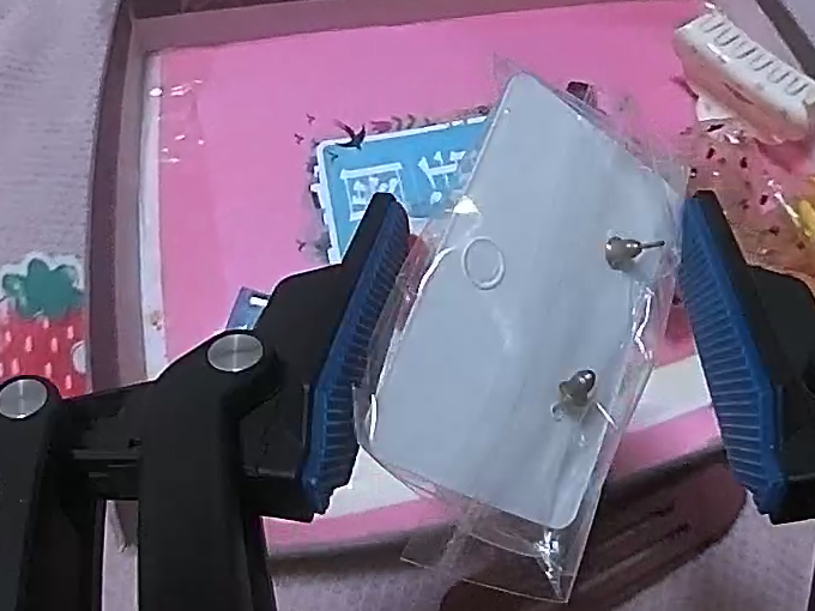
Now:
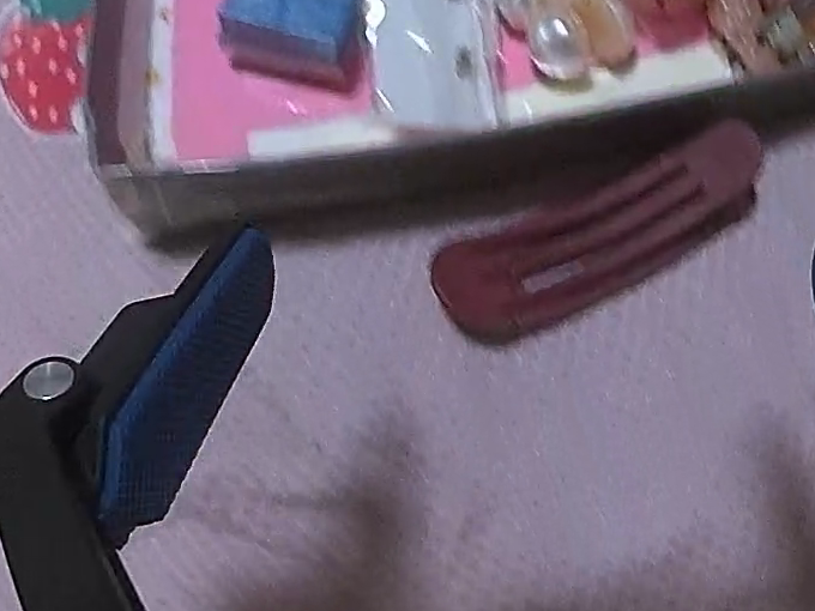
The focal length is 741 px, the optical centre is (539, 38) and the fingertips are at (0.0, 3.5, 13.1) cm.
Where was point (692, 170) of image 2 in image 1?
[679, 509]
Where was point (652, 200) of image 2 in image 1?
[641, 532]
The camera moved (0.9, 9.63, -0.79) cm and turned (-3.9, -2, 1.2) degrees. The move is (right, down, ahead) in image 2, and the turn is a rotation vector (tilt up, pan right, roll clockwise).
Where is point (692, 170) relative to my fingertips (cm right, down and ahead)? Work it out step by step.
In image 1: (679, 509)
Lens distortion: too large to triangulate
Estimated depth ≈ 21.7 cm
Right of the camera ≈ 4.6 cm
Down from the camera ≈ 4.0 cm
From the fingertips = (right, down, depth) - fingertips = (4.6, 4.0, 21.7) - (0.0, 3.5, 13.1) = (4.6, 0.5, 8.6) cm
Between the fingers? no
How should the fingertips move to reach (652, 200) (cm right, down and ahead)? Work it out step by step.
In image 1: (641, 532)
Lens distortion: too large to triangulate
Estimated depth ≈ 21.4 cm
Right of the camera ≈ 3.4 cm
Down from the camera ≈ 4.8 cm
From the fingertips = (right, down, depth) - fingertips = (3.4, 4.8, 21.4) - (0.0, 3.5, 13.1) = (3.4, 1.3, 8.3) cm
Between the fingers? no
